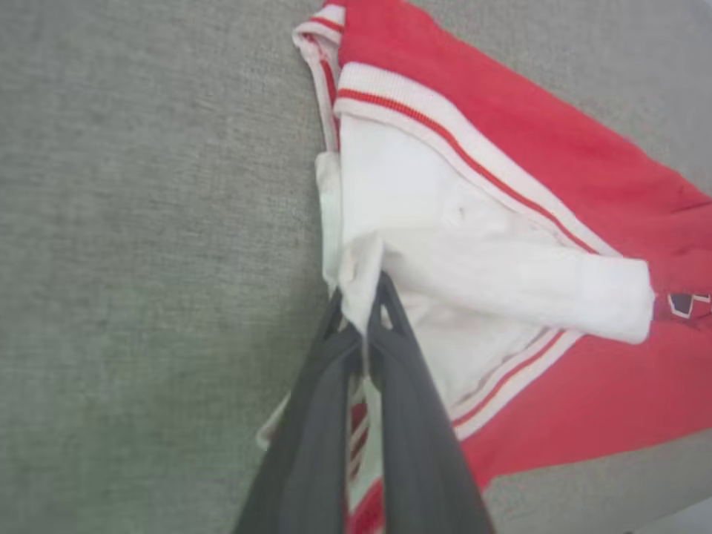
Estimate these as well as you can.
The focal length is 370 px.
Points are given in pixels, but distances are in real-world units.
Compute the norm of the vector from the spot at 567,162 to the spot at 247,78.
Answer:
The distance is about 14.5cm.
How far from the camera would you say the spot at 564,337 is?
Answer:
Roughly 15.1cm.
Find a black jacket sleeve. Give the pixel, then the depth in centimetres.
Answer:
I can't see the black jacket sleeve here.
Of the spot at 577,403 and the white sleeve @ 431,244, which lies nearer to the camera?
Answer:
The white sleeve @ 431,244 is nearer.
